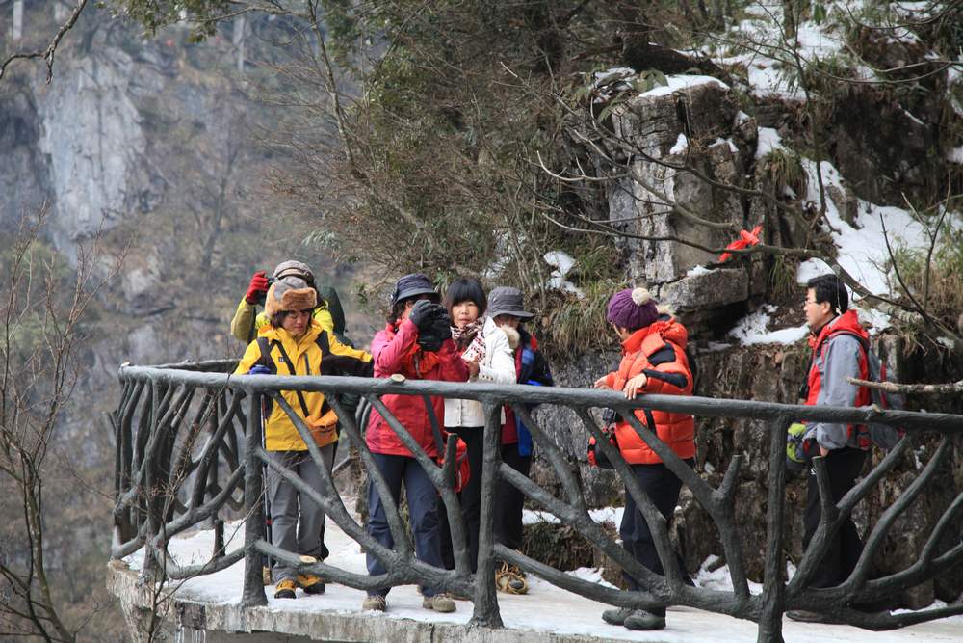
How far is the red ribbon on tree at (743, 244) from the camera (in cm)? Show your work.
Edge pixels: (718, 257), (762, 233)
Real size ≈ 37.0 cm
Size in the image = √((762 - 718)² + (257 - 233)²) = 50 px
Focal length ≈ 1920 px
Depth = focal length × real size / size in the image = 1920 × 37.0 / 50 = 1420.8 cm
